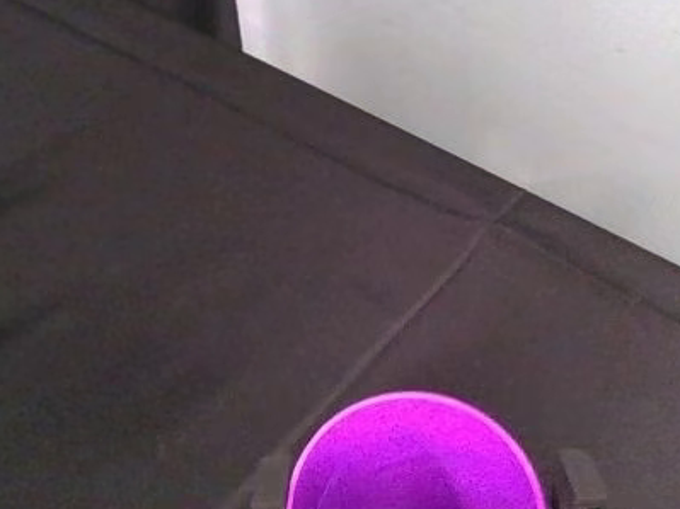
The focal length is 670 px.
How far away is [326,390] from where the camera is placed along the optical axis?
1.030ft

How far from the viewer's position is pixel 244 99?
0.48 m

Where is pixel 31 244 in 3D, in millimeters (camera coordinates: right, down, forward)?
(-173, -6, 387)

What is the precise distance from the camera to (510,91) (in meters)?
0.69

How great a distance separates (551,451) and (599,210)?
0.47 metres

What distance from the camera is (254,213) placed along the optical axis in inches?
15.62

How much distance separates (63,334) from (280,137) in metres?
0.18

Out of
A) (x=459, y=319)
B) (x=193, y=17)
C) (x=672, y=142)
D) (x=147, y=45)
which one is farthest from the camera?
(x=193, y=17)

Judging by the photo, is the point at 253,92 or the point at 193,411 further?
the point at 253,92

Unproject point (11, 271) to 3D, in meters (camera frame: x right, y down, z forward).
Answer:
(-0.177, 0.009, 0.373)

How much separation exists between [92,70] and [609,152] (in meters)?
0.47

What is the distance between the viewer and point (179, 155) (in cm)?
43.7

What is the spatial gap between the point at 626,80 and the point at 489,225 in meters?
0.31

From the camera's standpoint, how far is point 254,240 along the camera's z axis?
0.38 meters

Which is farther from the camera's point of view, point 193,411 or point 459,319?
point 459,319

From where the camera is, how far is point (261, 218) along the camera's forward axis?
39.4 cm

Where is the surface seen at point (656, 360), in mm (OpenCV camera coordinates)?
(154, 51, 316)

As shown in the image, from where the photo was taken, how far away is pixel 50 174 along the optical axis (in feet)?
1.41

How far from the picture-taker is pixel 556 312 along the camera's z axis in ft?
1.11

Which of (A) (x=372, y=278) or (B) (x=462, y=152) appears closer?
(A) (x=372, y=278)

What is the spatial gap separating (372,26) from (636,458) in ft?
2.03

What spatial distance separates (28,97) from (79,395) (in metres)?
0.26

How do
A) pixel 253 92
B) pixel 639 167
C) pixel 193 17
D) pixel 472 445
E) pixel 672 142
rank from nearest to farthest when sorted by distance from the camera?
pixel 472 445 < pixel 253 92 < pixel 672 142 < pixel 639 167 < pixel 193 17
